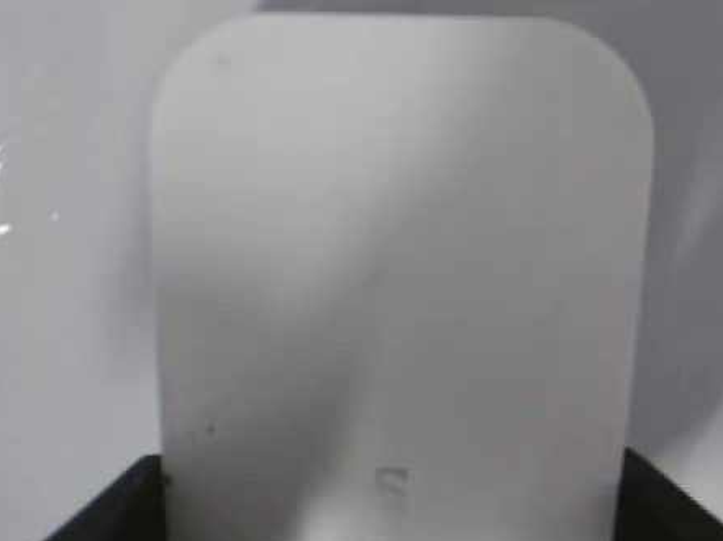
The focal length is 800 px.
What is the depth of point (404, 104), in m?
0.096
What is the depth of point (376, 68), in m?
0.095
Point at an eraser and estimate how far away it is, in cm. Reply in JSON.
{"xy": [399, 251], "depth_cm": 9.9}
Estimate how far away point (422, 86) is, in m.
0.095
